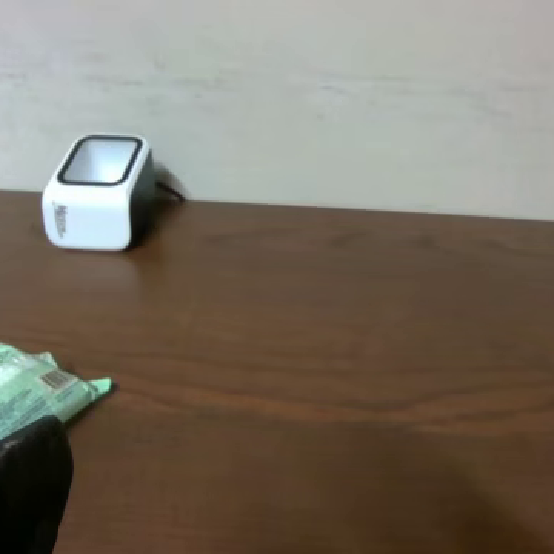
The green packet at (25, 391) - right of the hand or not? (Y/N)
N
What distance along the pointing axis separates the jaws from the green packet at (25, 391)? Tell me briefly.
Still 16.5 centimeters.
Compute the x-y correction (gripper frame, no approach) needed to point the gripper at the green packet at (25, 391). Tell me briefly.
Shift 17.1 centimeters to the left and 11.3 centimeters down.
